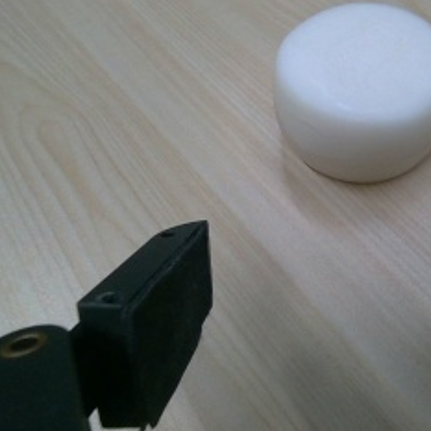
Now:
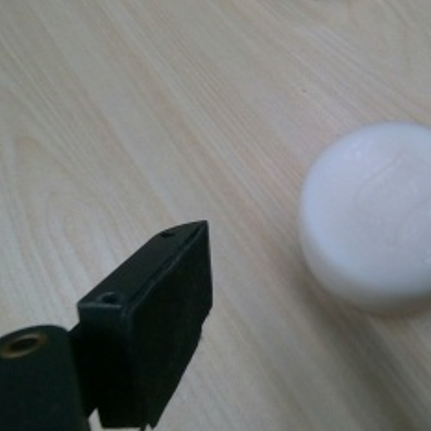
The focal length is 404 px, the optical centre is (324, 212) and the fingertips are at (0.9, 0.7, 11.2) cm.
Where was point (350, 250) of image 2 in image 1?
[325, 89]
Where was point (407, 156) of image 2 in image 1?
[377, 21]
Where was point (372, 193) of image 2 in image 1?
[345, 49]
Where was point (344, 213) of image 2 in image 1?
[319, 65]
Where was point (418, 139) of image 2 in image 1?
[385, 12]
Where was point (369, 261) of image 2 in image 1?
[344, 100]
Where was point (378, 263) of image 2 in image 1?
[353, 101]
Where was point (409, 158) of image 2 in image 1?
[378, 22]
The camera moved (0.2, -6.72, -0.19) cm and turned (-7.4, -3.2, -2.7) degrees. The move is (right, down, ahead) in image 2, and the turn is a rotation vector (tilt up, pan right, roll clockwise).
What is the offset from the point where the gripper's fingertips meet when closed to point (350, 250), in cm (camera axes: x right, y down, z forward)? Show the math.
Same point in image 1: (325, 89)
Lens distortion: small
Without the rotation = (325, 89) rotated by (7.4, 3.2, 2.7) degrees = (356, 30)
Shift in y = 30 - 250 = -220 px
Pixels from centre = 30 - 212 = -182 px
Depth = (focal length × move down - pixels from centre × move ahead) / shift = (404 × (-6.72) - (-182) × (-0.19)) / (-220) = (-2714.88 - 34.58) / (-220) = -2749.46 / (-220) = 12.5 cm
Right of the camera = (x - centre x) × depth / focal length = (350 - 324) × 12.5 / 404 = 0.8 cm
Down from the camera = (y - centre y) × depth / focal length = (250 - 212) × 12.5 / 404 = 1.2 cm
From the fingertips = (right, down, depth) - fingertips = (0.8, 1.2, 12.5) - (0.9, 0.7, 11.2) = (-0.1, 0.5, 1.3) cm
Between the fingers? maybe
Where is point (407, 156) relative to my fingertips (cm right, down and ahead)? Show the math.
Same point in image 1: (377, 21)
Lens distortion: small
Without the rotation = (377, 21) rotated by (7.4, 3.2, 2.7) degrees = (416, -46)
Shift in y = -46 - 156 = -202 px
Pixels from centre = -46 - 212 = -258 px
Depth = (focal length × move down - pixels from centre × move ahead) / shift = (404 × (-6.72) - (-258) × (-0.19)) / (-202) = (-2714.88 - 49.02) / (-202) = -2763.9 / (-202) = 13.7 cm
Right of the camera = (x - centre x) × depth / focal length = (407 - 324) × 13.7 / 404 = 2.8 cm
Down from the camera = (y - centre y) × depth / focal length = (156 - 212) × 13.7 / 404 = -1.9 cm
From the fingertips = (right, down, depth) - fingertips = (2.8, -1.9, 13.7) - (0.9, 0.7, 11.2) = (1.9, -2.6, 2.5) cm
Between the fingers? no
